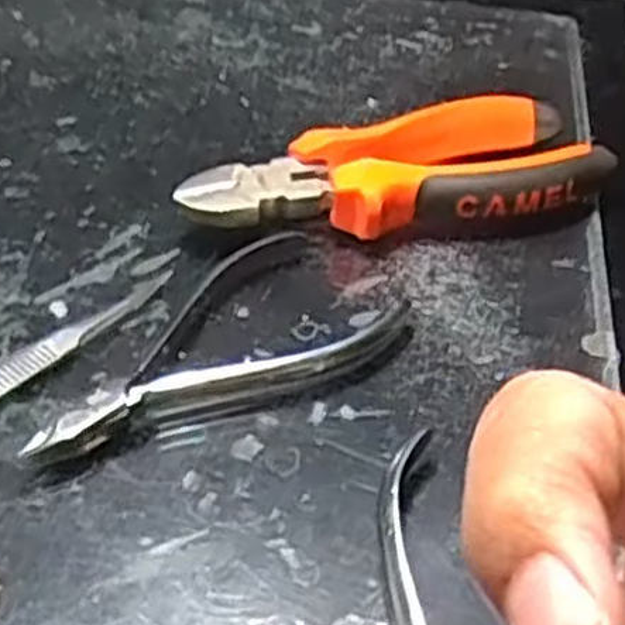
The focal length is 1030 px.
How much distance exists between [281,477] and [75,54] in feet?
0.85

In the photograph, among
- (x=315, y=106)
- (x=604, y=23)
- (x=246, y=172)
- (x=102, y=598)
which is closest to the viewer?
(x=102, y=598)

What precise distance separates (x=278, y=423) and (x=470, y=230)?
11.0cm

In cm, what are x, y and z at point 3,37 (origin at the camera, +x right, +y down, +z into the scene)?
(-13.9, -12.4, 47.2)

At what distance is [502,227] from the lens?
362mm

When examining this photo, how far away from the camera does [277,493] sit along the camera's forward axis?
28.0 centimetres

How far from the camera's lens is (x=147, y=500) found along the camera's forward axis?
27.7cm

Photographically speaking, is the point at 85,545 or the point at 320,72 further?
the point at 320,72

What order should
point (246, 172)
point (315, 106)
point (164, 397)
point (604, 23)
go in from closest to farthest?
1. point (164, 397)
2. point (246, 172)
3. point (315, 106)
4. point (604, 23)

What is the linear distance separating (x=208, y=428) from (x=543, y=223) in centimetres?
14.8

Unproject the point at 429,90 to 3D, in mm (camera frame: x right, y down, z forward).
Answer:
(51, -97, 445)

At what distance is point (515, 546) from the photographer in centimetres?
10.1

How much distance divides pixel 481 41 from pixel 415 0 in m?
0.05

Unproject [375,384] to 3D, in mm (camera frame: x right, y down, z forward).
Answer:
(19, 22, 308)

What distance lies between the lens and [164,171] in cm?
39.2

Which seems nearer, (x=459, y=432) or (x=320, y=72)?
(x=459, y=432)

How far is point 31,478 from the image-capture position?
280 mm

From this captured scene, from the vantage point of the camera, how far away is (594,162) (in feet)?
1.20

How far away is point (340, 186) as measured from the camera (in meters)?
0.35

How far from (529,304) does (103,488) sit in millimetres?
149

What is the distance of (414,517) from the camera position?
270mm

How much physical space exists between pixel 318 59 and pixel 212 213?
147 millimetres

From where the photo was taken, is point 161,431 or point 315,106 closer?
point 161,431
